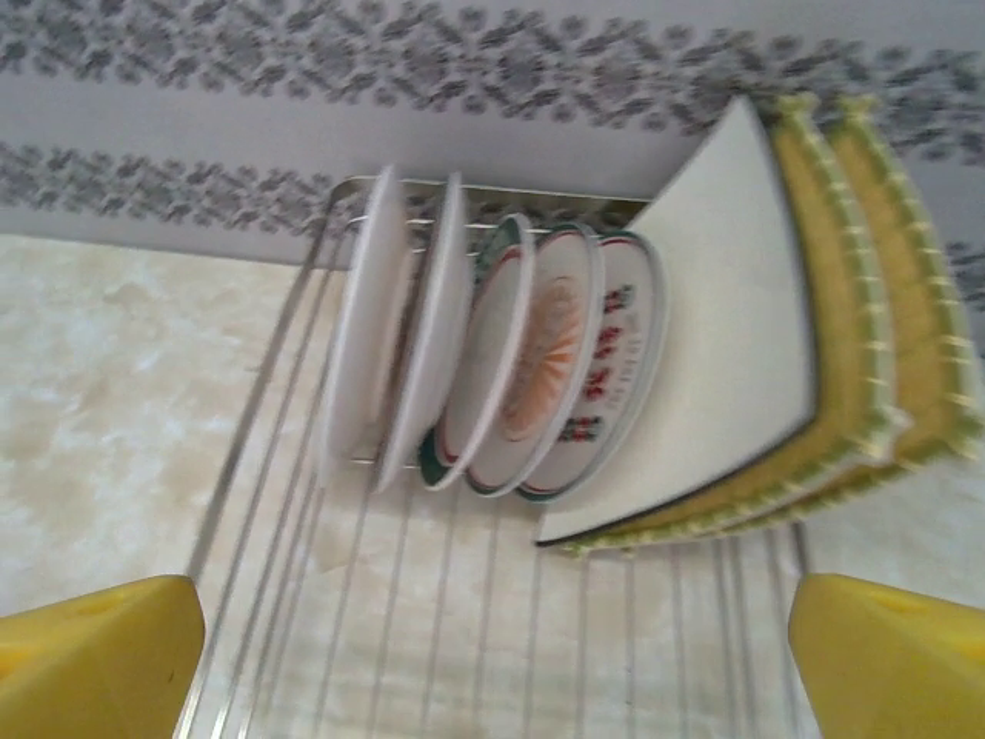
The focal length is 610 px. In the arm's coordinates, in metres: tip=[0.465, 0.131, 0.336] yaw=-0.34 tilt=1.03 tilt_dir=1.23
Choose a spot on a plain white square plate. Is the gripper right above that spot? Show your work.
Plain white square plate: at (716, 341)
Spot straight below the gripper: (494, 726)
Offset right in the picture ≈ 0.115 m
Offset up in the picture ≈ 0.161 m
Picture right, in the arm's axes = (cos(yaw), sin(yaw)) = (cos(-0.34), sin(-0.34)) = (0.943, -0.333)
Picture up, in the arm's axes = (-sin(yaw), cos(yaw)) = (0.333, 0.943)
Move = offset right × picture right + offset up × picture up = 0.115 × (0.943, -0.333) + 0.161 × (0.333, 0.943) = (0.162, 0.114) m
Target = tip + move = (0.465, 0.131) + (0.162, 0.114) = (0.627, 0.245) m
Length of the move = √(0.162² + 0.114²) = 0.198 m
Lined up (within 0.02 m)? 0.198 ≥ 0.02, so no
